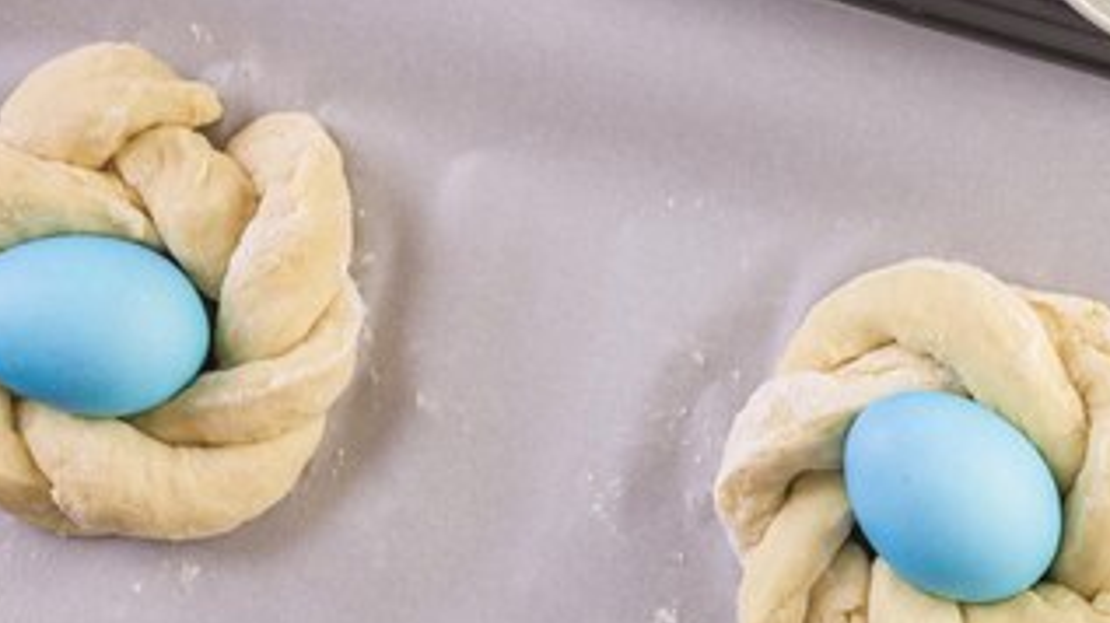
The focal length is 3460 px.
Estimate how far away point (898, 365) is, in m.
0.831
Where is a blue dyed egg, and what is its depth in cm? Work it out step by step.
Location: (954, 495)
Opposite edges: (863, 414), (1041, 575)
Size in pixels = sqrt((1041 - 863)^2 + (575 - 414)^2) = 240 px
Physical size: about 5.6 cm
Depth = focal length * physical size / size in pixels = 3460 * 5.6 / 240 = 80.7 cm
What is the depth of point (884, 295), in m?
0.836
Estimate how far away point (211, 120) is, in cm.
86.1
